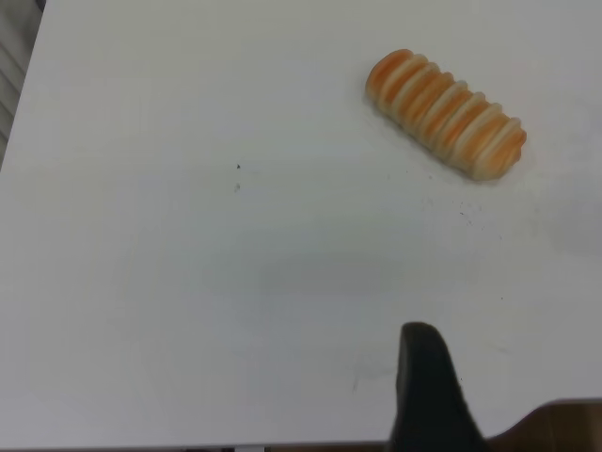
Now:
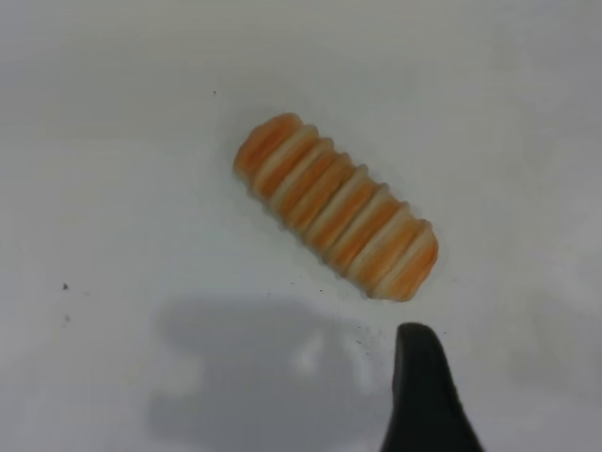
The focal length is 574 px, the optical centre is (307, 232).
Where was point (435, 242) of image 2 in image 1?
[524, 132]
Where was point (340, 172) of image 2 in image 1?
[446, 81]
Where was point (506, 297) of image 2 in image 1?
[587, 184]
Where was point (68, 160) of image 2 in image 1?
[249, 102]
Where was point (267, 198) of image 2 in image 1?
[389, 104]
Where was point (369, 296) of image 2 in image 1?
[471, 173]
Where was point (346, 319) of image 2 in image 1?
[454, 197]
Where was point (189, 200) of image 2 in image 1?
[332, 123]
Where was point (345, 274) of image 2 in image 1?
[451, 153]
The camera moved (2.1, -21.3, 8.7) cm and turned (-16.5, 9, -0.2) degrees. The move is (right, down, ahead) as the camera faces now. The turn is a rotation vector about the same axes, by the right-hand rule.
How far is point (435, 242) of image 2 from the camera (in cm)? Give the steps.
Match in image 1: (524, 132)
Lens distortion: small
With the camera's turn undone = (524, 132) rotated by (16.5, -9, 0.2) degrees = (442, -43)
Disparity in y = -43 - 242 = -285 px
Pixels from centre = -43 - 232 = -275 px
Depth = (focal length * move down - pixels from centre * move ahead) / disparity = (574 * (-21.3) - (-275) * 8.7) / (-285) = (-12226.2 - (-2392.5)) / (-285) = -9833.7 / (-285) = 34.5 cm
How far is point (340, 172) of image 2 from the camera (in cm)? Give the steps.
Match in image 1: (446, 81)
Lens distortion: small
With the camera's turn undone = (446, 81) rotated by (16.5, -9, 0.2) degrees = (365, -109)
Disparity in y = -109 - 172 = -281 px
Pixels from centre = -109 - 232 = -341 px
Depth = (focal length * move down - pixels from centre * move ahead) / disparity = (574 * (-21.3) - (-341) * 8.7) / (-281) = (-12226.2 - (-2966.7)) / (-281) = -9259.5 / (-281) = 33.0 cm
